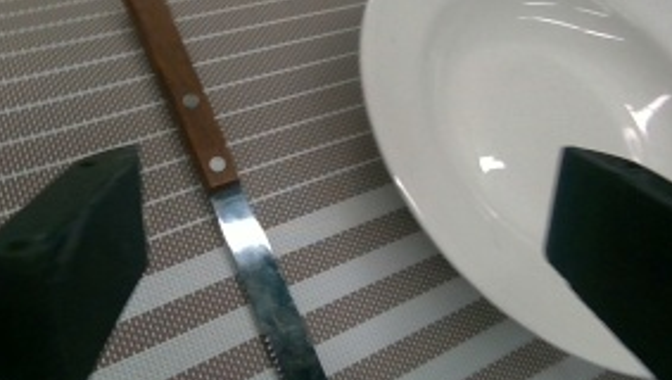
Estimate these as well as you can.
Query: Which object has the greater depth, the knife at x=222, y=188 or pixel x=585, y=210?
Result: knife at x=222, y=188
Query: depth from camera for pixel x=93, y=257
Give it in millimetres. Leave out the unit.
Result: 73
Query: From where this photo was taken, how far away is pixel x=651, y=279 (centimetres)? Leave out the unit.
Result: 8.4
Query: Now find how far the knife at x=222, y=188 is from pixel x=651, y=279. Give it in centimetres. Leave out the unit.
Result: 14.6
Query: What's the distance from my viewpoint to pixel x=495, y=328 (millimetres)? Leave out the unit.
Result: 212
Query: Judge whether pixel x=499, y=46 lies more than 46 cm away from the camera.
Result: No.
